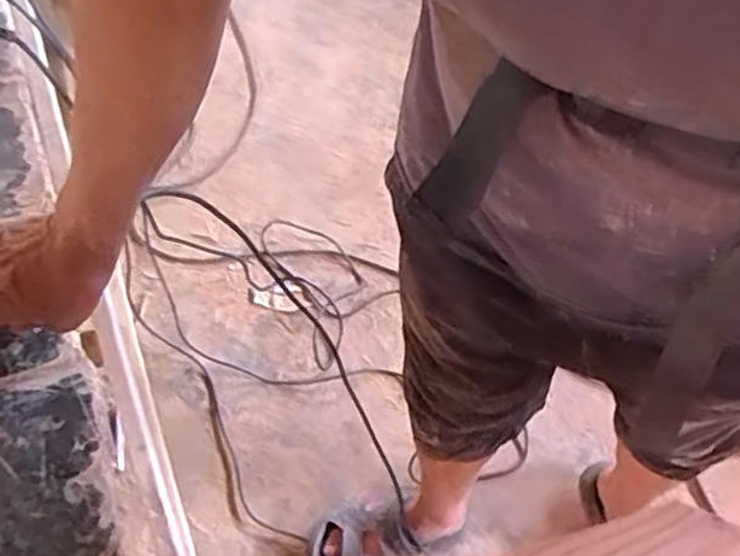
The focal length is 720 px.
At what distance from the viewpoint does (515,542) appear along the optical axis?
3.945 ft

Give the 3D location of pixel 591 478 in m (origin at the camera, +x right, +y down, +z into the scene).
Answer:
(0.368, 0.341, 1.221)

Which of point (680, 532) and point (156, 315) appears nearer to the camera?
point (680, 532)

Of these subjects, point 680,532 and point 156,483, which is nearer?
point 680,532

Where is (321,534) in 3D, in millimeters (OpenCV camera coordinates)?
(-82, 417, 1130)

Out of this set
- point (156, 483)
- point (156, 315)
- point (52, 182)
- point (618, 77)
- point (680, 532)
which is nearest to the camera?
point (618, 77)

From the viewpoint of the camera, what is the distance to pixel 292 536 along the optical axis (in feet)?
3.83

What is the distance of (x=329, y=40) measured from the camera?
6.372 feet

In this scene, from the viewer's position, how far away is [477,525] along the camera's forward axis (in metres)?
1.23

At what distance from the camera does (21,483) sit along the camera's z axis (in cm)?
50.0

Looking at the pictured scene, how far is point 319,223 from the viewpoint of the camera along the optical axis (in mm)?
1618

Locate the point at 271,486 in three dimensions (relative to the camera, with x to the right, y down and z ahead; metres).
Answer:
(-0.178, 0.372, 1.240)

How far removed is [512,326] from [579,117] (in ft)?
1.01

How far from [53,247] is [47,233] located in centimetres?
1.5

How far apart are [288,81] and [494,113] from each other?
155.4 centimetres

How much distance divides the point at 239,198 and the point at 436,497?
2.720 ft

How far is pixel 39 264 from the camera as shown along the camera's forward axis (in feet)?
1.68

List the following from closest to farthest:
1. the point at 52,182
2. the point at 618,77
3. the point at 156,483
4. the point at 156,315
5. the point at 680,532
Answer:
the point at 618,77, the point at 680,532, the point at 52,182, the point at 156,483, the point at 156,315

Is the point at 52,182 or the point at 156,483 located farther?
the point at 156,483

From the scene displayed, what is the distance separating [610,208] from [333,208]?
4.334 feet

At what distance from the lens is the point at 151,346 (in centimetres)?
135.8

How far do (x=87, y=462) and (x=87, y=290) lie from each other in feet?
0.42

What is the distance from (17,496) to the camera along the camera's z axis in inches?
19.49
